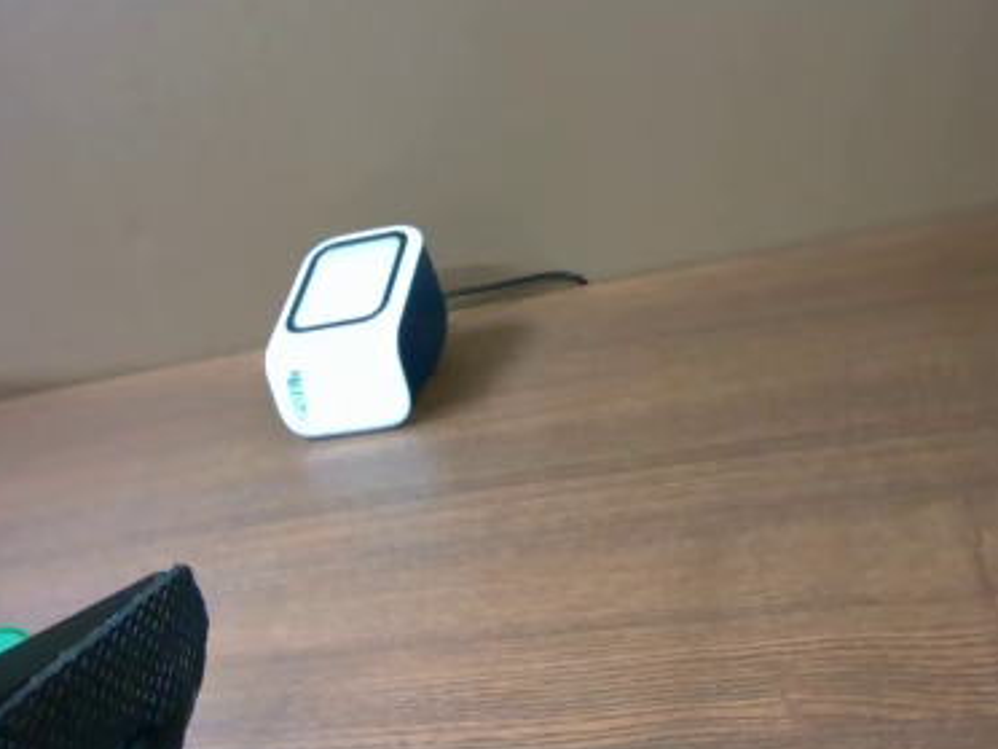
- the white barcode scanner less than 30 centimeters from the end effector fingertips
(Y/N)
- N
